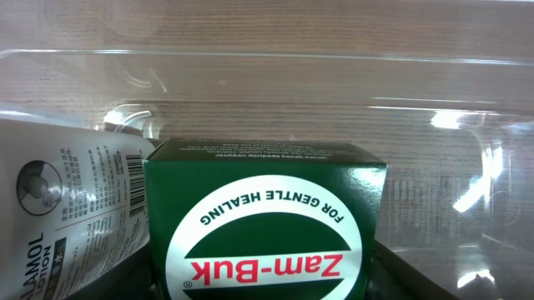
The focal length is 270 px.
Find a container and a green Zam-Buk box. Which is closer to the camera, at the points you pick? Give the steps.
Container: at (397, 77), depth ≈ 15.9 cm
Green Zam-Buk box: at (264, 207), depth ≈ 7.1 cm
Depths: 7.1 < 15.9
Answer: green Zam-Buk box
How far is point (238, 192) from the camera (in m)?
0.069
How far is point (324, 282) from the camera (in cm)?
7.8
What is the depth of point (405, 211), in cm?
15.8
